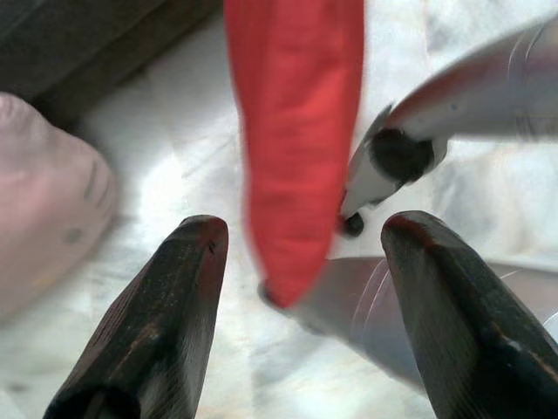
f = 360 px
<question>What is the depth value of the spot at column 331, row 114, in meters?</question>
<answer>Depth: 0.191 m.</answer>
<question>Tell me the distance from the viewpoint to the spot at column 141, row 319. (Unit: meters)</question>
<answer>Maybe 0.058 m.</answer>
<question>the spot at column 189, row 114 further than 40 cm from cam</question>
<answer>Yes.</answer>
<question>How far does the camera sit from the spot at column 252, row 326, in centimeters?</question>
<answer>I'd say 72.2 cm.</answer>
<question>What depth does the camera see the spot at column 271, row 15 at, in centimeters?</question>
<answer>The spot at column 271, row 15 sits about 17.3 cm away.</answer>
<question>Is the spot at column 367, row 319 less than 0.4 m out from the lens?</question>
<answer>Yes.</answer>
